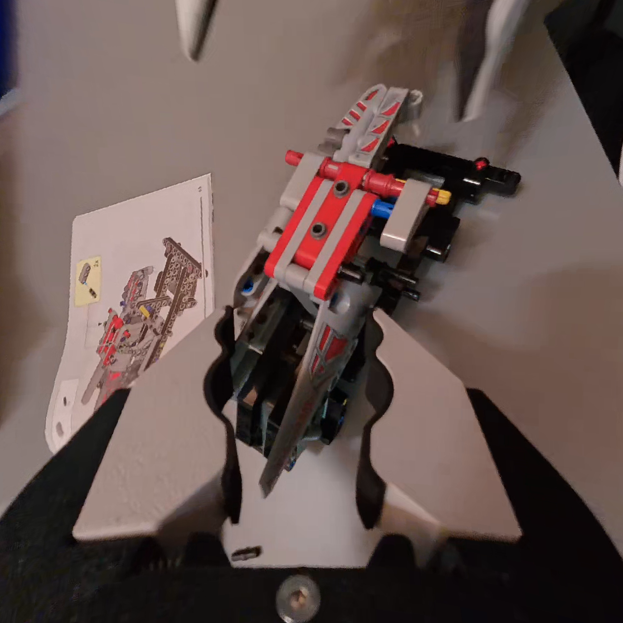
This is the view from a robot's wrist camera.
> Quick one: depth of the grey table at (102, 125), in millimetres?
319 mm from the camera.
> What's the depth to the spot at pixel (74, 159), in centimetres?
Close to 32.0 cm.
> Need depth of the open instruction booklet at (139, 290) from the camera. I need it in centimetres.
Roughly 26.2 cm.
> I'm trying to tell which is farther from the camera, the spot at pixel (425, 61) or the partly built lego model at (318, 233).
The spot at pixel (425, 61) is deeper.
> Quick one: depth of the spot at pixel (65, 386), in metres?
Maybe 0.250 m.
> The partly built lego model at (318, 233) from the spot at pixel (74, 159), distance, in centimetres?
About 30.0 cm.
